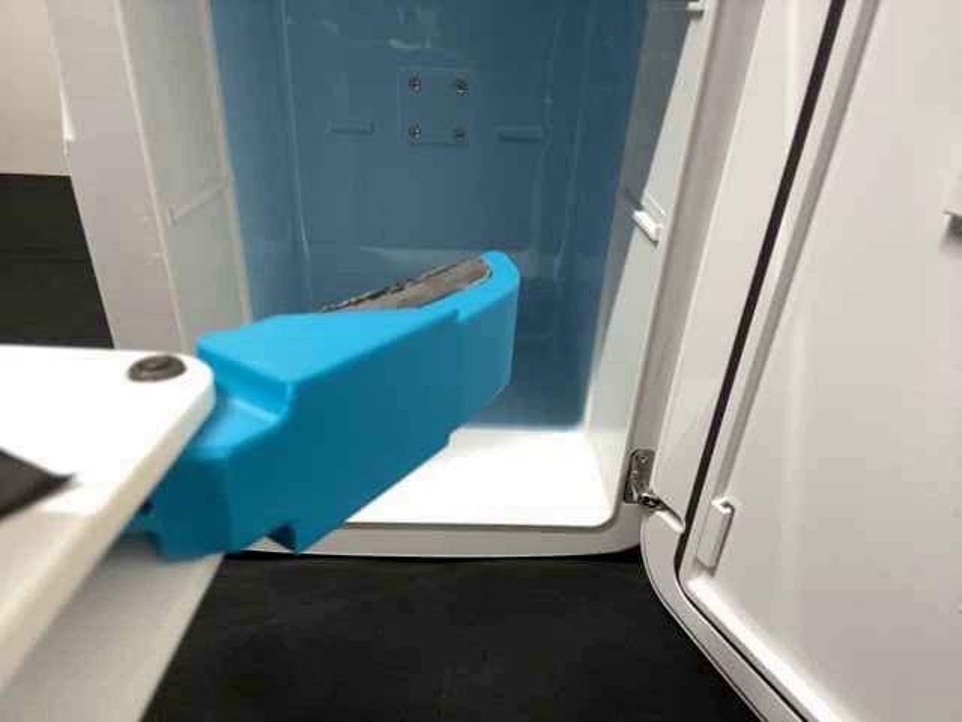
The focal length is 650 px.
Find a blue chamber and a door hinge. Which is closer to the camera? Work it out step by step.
Blue chamber: at (412, 136), depth ≈ 44.2 cm
Door hinge: at (639, 492), depth ≈ 32.6 cm
Depths: 32.6 < 44.2
Closer to the camera: door hinge
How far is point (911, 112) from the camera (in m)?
0.19
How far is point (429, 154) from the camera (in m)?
0.45
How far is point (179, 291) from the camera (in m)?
0.28
